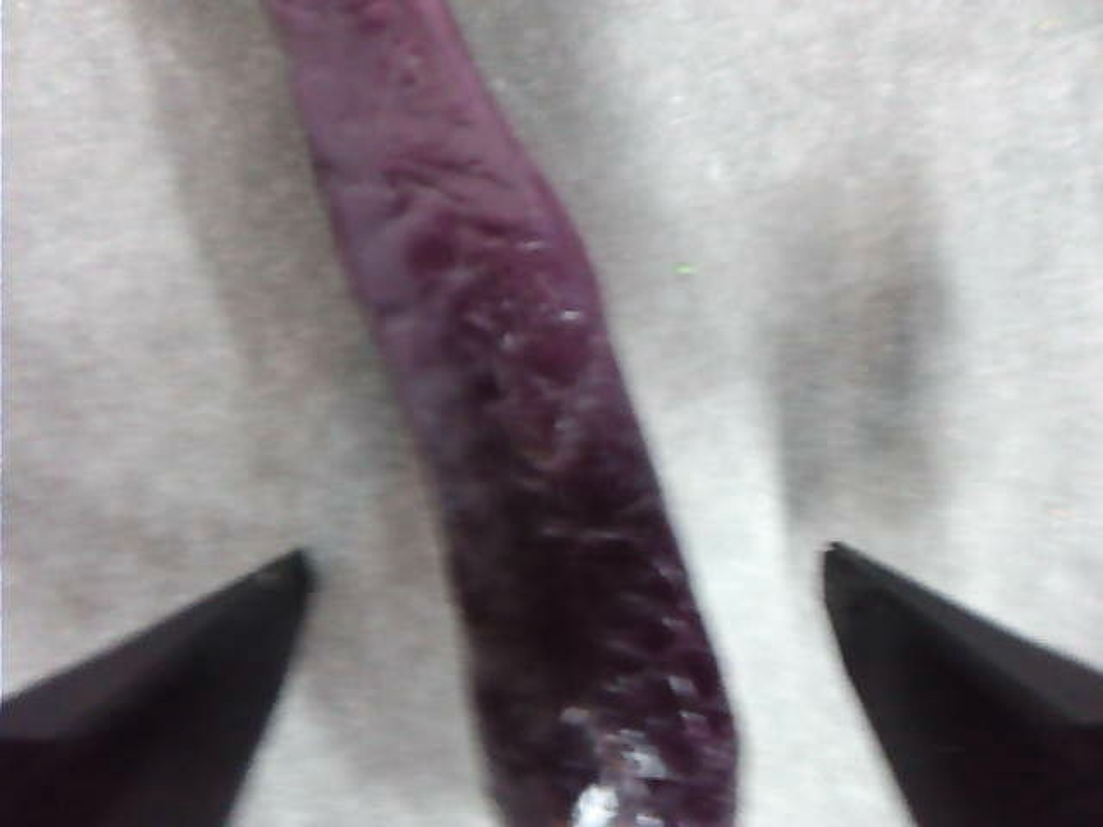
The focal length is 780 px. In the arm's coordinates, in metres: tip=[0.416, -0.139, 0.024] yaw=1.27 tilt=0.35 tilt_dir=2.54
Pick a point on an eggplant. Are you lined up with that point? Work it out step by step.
Eggplant: at (519, 467)
Spot straight below the gripper: (564, 572)
Gap right in the image ~ -0.008 m
Gap up in the image ~ 0.019 m
Image right, in the arm's axes = (cos(yaw), sin(yaw)) = (cos(1.27), sin(1.27)) = (0.296, 0.955)
Image up, in the arm's axes = (-sin(yaw), cos(yaw)) = (-0.955, 0.296)
Move = gap right * image right + gap up * image up = -0.008 * (0.296, 0.955) + 0.019 * (-0.955, 0.296) = (-0.021, -0.002) m
New position = tip + move = (0.416, -0.139) + (-0.021, -0.002) = (0.395, -0.141) m
Distance to move = sqrt((-0.021)**2 + (-0.002)**2) = 0.021 m
Lined up (within 0.02 m)? 0.021 >= 0.02, so no
